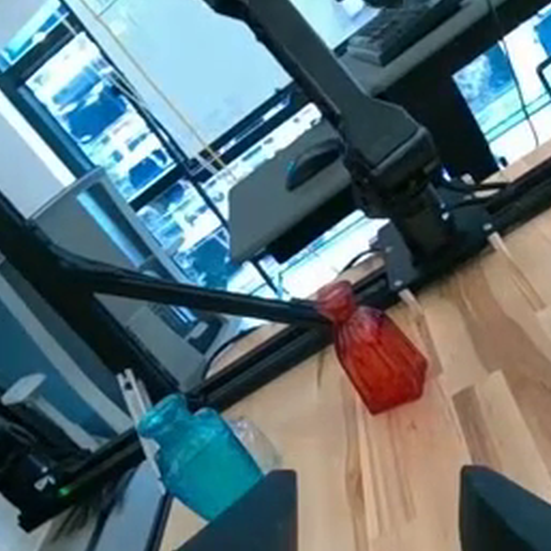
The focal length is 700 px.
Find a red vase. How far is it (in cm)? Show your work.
Position in the image: (382, 363)
Endpoints: (335, 282), (407, 401)
Span in pixels = √((407 - 335)² + (401 - 282)²) = 139 px
Real span ≈ 11.8 cm
Distance = focal length × real span / span in pixels = 700 × 11.8 / 139 = 59.4 cm
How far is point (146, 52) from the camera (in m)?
3.088
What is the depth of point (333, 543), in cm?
51.2
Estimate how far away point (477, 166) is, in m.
1.082
